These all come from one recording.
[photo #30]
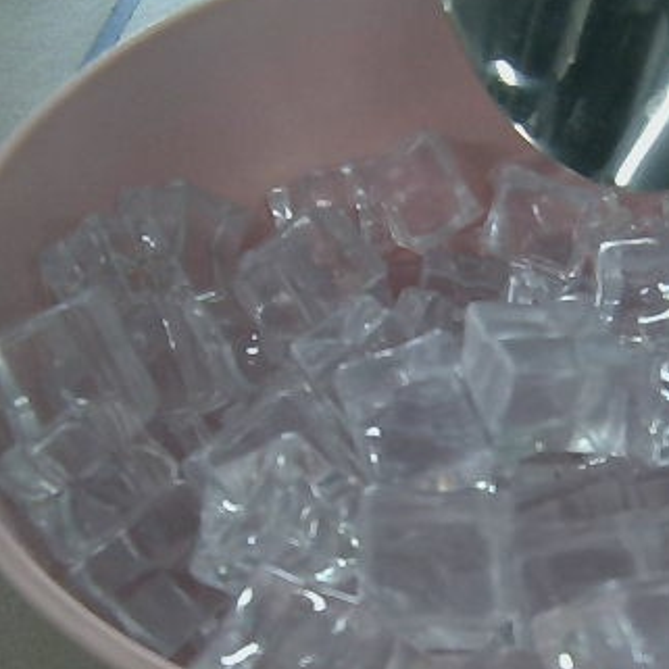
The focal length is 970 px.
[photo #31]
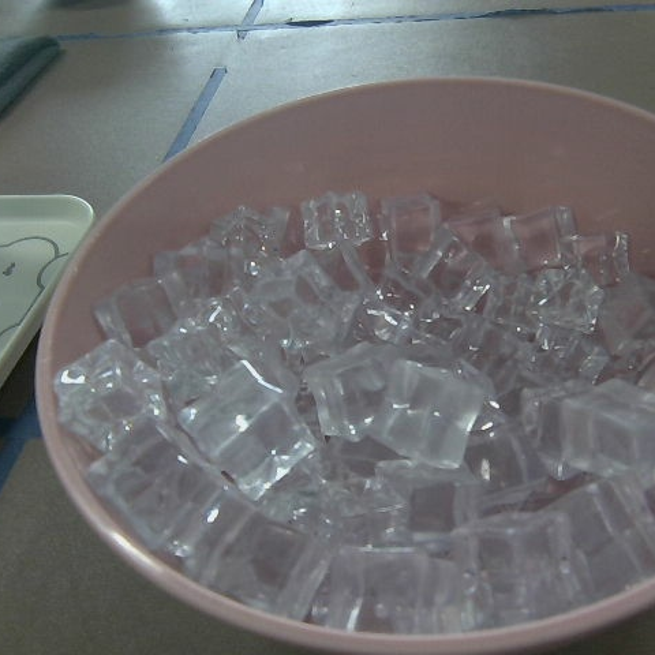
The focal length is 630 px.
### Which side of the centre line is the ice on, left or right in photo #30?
right

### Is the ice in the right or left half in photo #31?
left

